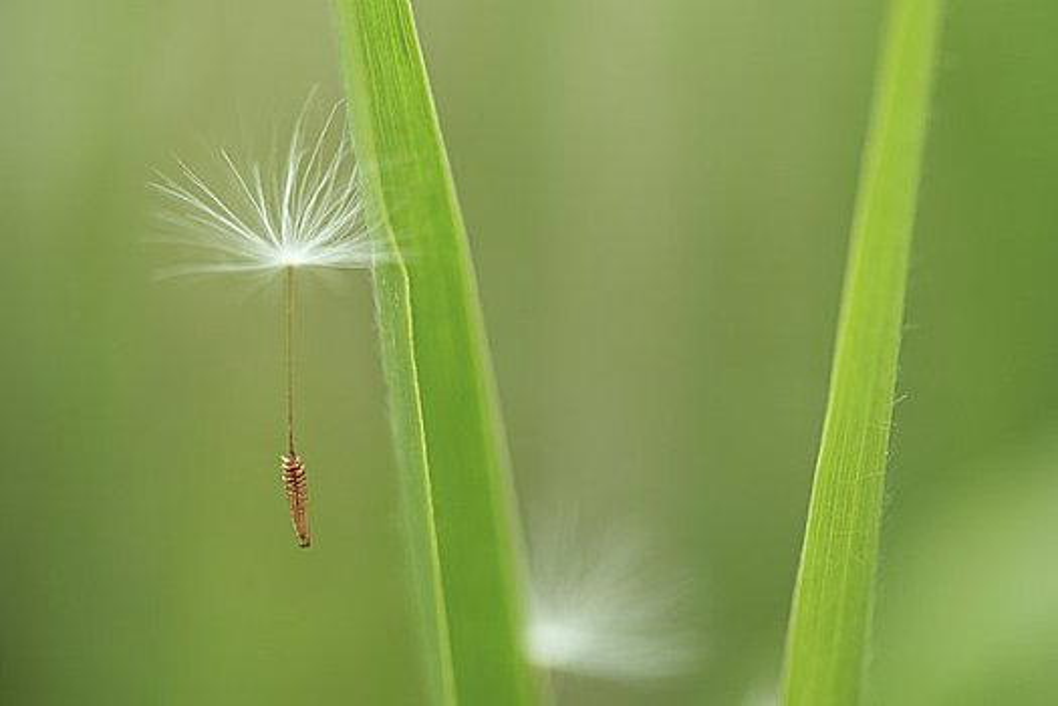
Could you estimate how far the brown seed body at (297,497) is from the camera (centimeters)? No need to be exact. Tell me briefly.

The brown seed body at (297,497) lies at roughly 9 cm from the camera.

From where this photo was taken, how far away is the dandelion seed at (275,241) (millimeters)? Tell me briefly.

The range from the camera to the dandelion seed at (275,241) is 99 mm.

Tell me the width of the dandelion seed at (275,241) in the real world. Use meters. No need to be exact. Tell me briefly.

To fit around the dandelion seed at (275,241), the fingers should spread 0.01 m.

